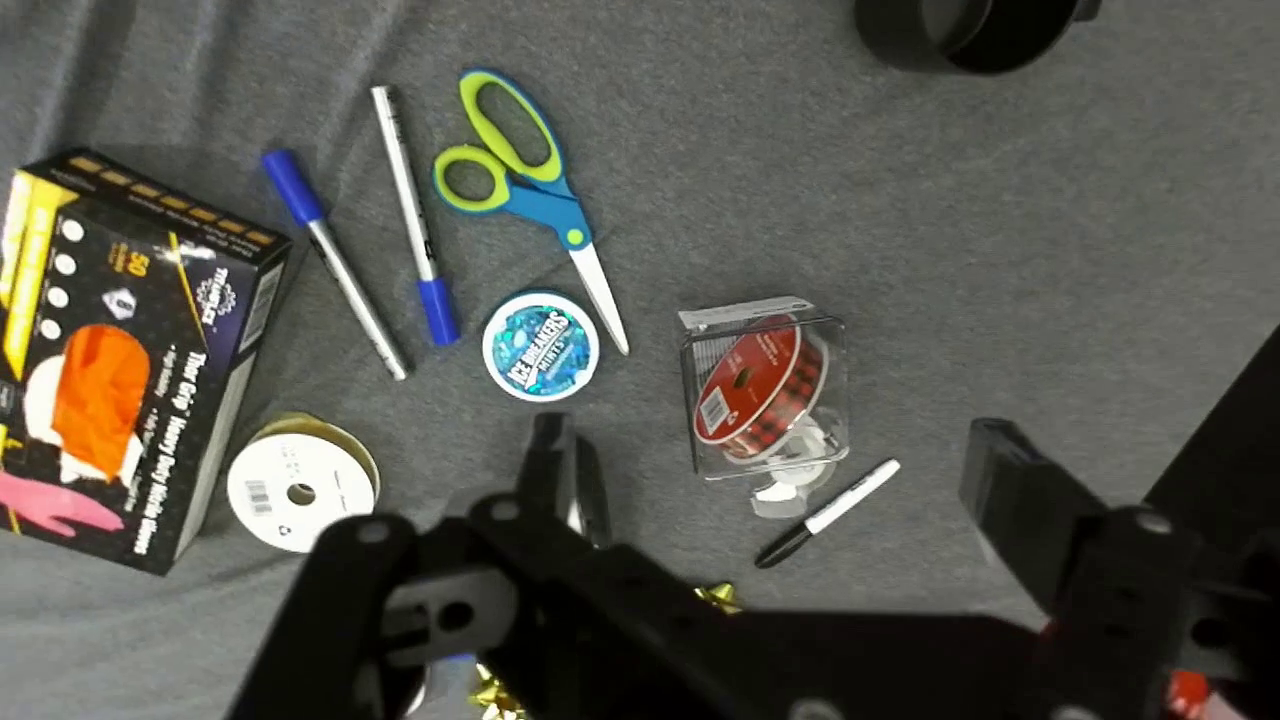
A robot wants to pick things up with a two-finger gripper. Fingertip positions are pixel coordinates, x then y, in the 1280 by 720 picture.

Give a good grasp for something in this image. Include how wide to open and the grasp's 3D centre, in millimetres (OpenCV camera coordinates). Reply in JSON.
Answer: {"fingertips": [[292, 413], [333, 516]], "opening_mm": 88, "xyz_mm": [-236, 75, 531]}

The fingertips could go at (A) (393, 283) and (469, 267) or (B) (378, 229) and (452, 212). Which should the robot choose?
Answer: A

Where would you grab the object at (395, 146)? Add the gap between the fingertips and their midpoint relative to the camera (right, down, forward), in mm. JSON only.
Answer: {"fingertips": [[388, 226], [443, 217]], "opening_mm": 36, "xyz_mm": [-144, -91, 471]}

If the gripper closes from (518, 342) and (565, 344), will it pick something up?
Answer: No

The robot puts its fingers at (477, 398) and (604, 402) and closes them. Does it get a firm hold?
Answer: No

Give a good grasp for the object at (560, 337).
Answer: [[477, 333], [607, 346]]

